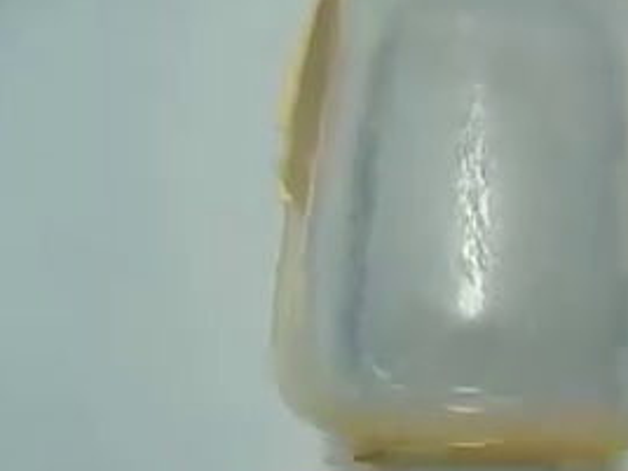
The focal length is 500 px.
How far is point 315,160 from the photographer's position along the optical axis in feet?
0.691

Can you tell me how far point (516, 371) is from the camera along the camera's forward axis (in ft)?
0.534

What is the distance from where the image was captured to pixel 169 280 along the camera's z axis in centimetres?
22.2

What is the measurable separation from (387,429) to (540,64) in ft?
0.545

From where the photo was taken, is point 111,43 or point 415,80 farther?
point 111,43

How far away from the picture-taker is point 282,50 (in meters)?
0.235

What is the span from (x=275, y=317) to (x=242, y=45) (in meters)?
0.138

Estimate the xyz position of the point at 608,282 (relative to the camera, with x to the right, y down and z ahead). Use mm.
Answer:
(110, 18, 163)

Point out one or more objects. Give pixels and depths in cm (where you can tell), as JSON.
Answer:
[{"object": "white table", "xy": [87, 188], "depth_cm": 25.4}, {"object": "clear plastic container", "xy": [486, 165]}]

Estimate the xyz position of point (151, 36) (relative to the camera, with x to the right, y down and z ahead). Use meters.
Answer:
(-0.105, -0.114, 0.270)

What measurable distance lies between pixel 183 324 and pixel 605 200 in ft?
0.611

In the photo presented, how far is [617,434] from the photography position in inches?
5.82

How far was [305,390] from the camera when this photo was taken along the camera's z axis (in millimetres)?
189

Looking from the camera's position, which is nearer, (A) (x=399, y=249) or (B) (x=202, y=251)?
(A) (x=399, y=249)

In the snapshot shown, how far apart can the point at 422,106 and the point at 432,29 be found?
0.044 m

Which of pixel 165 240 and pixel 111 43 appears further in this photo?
pixel 111 43

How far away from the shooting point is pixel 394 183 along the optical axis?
7.74 inches

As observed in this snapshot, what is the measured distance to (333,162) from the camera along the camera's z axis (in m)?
0.207
